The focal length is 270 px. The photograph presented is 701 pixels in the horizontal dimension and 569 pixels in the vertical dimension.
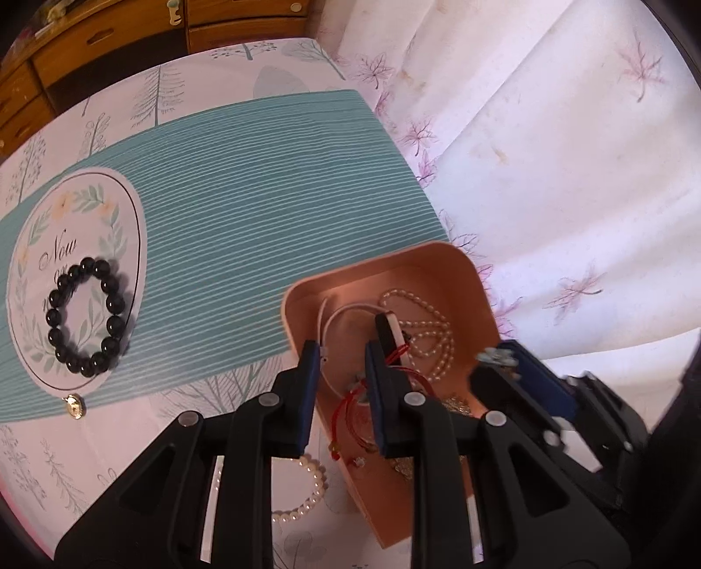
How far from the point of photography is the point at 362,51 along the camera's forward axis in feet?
1.311

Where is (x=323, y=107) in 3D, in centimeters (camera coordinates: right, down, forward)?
(-2.0, -16.9, 23.1)

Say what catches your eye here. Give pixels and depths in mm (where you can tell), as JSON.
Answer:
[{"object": "white bangle", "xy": [346, 317]}, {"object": "pearl necklace", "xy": [431, 333]}, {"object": "pink tray", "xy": [465, 272], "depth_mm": 173}, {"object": "pearl bracelet", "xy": [306, 490]}, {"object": "white floral curtain", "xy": [547, 153], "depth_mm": 185}, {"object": "black bead bracelet", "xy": [85, 317]}]

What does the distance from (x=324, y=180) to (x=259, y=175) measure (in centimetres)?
5.2

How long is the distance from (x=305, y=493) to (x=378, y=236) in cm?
20.1

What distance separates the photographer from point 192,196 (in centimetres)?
17.6

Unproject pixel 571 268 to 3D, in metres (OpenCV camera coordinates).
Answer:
(0.272, -0.008, 0.235)

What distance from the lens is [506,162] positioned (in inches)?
9.00

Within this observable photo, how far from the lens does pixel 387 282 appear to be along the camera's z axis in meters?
0.194

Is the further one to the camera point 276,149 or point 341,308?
point 276,149

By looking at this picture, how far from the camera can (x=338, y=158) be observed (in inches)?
8.51

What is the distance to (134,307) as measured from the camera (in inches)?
5.71

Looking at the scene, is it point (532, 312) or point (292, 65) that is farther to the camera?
point (532, 312)

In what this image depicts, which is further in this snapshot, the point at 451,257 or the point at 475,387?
the point at 451,257

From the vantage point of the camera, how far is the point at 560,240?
0.234 meters

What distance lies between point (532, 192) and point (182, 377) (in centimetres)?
35.4

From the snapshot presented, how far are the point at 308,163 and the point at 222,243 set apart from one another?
0.095 meters

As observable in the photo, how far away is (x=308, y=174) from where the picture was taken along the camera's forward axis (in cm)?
20.4
